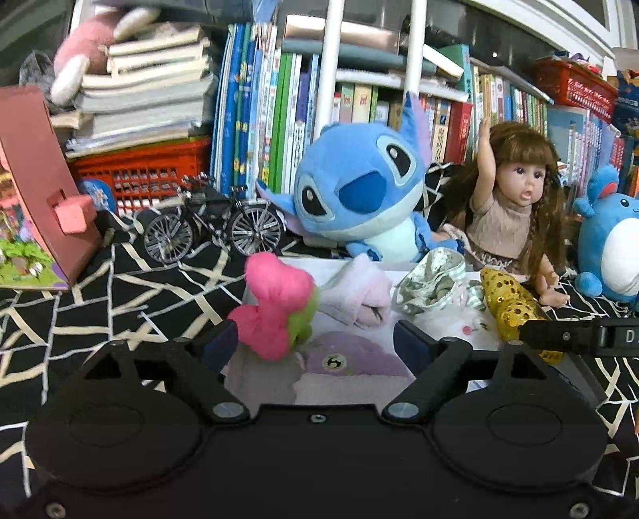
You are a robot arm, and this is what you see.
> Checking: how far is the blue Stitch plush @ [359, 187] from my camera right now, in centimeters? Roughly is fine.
27 centimeters.
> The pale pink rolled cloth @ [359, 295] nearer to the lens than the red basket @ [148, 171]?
Yes.
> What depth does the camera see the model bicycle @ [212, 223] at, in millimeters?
356 millimeters.
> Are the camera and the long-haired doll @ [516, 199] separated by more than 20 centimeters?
Yes.
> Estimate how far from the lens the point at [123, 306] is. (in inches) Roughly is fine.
10 inches.
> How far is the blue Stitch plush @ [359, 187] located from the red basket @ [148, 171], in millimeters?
271 millimeters.
